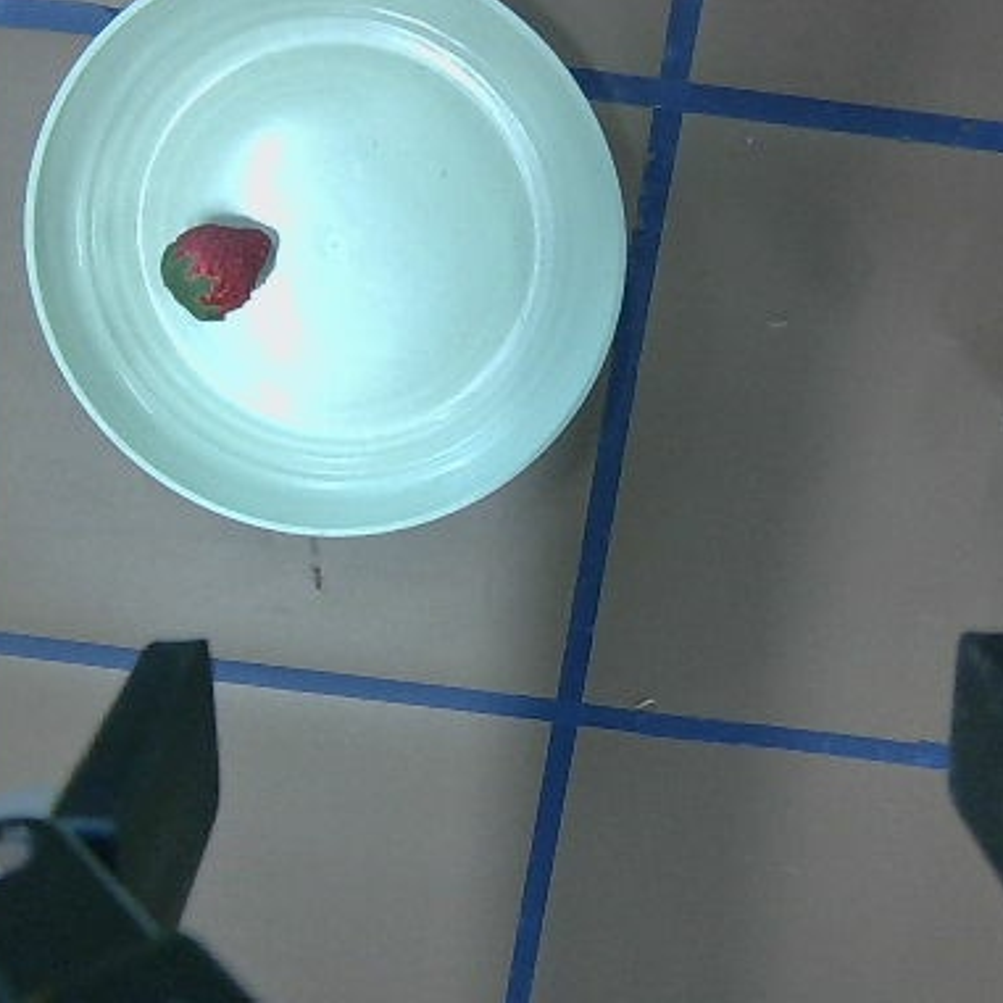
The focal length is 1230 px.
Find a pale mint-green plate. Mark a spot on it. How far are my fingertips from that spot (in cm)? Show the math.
Where the fingertips would meet: at (581, 665), depth ≈ 15.9 cm
Pale mint-green plate: at (340, 96), depth ≈ 40.9 cm
Forward = object depth - fingertip depth = 40.9 - 15.9 = 25.0 cm
Right of the fingertips ≈ -6.2 cm
Down from the fingertips ≈ -12.9 cm
Straight-line distance = sqrt(forward^2 + right^2 + down^2) = sqrt(25.0^2 + (-6.2)^2 + (-12.9)^2) = 28.8 cm
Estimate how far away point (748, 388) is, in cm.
44.0
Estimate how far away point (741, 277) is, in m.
0.429
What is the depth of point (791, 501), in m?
0.452
